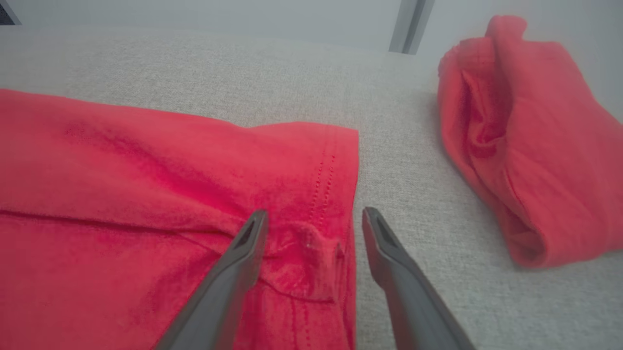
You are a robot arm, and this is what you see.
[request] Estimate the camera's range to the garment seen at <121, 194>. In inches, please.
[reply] 4.0 inches, roughly.
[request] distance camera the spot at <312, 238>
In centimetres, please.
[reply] Estimated at 9.9 centimetres.
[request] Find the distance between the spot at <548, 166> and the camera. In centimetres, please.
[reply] Roughly 10.3 centimetres.
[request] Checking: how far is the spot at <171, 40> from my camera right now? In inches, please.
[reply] Somewhere near 9.4 inches.
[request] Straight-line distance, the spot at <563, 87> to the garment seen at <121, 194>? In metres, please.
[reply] Somewhere around 0.226 metres.
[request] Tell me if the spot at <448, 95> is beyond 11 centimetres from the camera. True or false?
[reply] True
